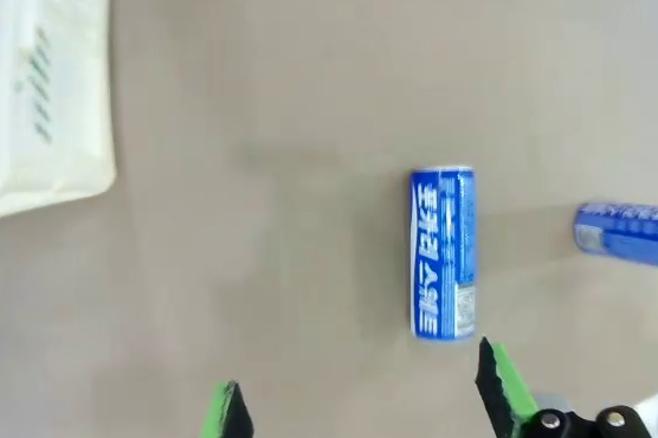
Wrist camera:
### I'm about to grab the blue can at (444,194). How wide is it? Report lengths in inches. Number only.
2.0

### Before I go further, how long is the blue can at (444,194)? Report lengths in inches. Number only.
5.1

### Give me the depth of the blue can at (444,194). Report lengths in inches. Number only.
11.9

